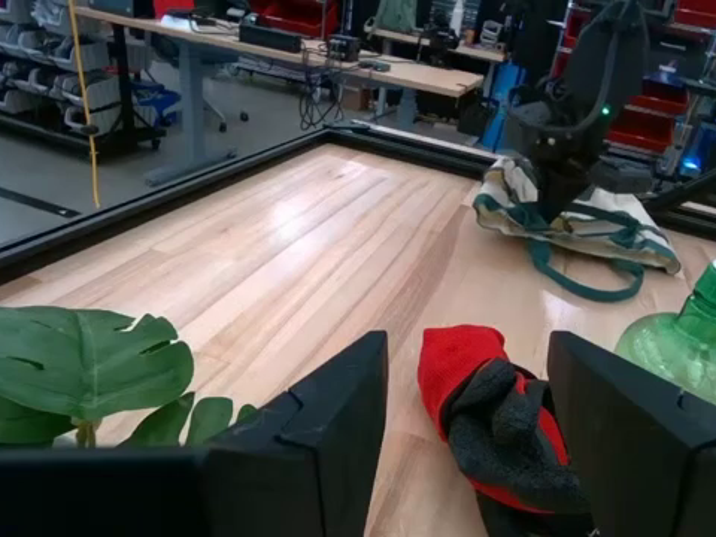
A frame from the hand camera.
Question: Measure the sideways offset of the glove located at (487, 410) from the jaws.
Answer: 1.9 centimeters right or so.

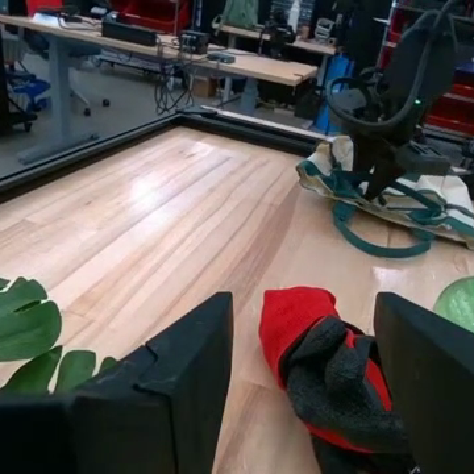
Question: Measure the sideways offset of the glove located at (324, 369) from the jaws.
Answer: 2.1 centimeters right or so.

